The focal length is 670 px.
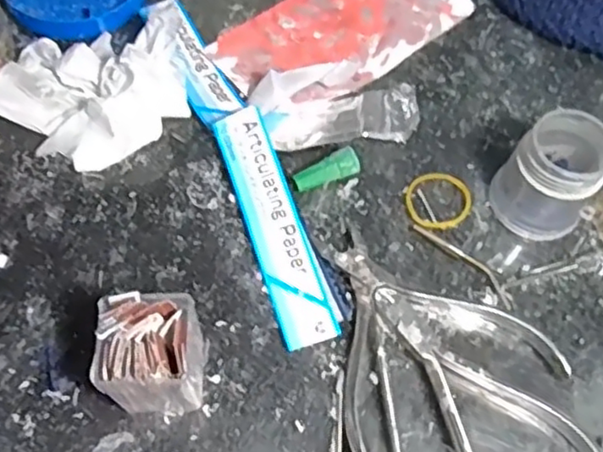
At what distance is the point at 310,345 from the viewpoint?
29.1 cm

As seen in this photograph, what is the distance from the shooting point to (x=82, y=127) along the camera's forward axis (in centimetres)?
32.3

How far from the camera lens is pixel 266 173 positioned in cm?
32.2

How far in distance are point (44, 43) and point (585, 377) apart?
1.011 feet

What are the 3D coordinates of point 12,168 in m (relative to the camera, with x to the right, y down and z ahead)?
(-0.143, -0.028, 0.328)

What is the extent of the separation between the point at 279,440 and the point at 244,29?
8.86 inches

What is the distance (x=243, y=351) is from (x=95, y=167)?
4.55 inches

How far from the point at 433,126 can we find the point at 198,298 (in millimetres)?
153

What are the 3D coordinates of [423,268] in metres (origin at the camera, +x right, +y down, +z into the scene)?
(0.057, 0.020, 0.315)

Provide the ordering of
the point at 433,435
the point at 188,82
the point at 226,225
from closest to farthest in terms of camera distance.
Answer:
the point at 433,435 < the point at 226,225 < the point at 188,82

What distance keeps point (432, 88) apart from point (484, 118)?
0.032 m

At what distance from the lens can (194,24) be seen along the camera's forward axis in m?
0.378

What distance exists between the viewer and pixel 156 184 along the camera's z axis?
32.7cm

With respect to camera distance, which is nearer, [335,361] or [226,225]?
[335,361]

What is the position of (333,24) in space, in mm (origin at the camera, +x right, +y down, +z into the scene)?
(18, -115, 381)

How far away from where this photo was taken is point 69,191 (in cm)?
32.2

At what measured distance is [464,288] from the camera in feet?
1.020

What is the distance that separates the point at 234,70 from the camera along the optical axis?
36.0 cm

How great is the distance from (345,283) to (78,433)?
131mm

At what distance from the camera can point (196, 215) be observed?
0.320 meters

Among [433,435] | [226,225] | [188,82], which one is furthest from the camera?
[188,82]

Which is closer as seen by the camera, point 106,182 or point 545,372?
point 545,372

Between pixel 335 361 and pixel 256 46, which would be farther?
pixel 256 46
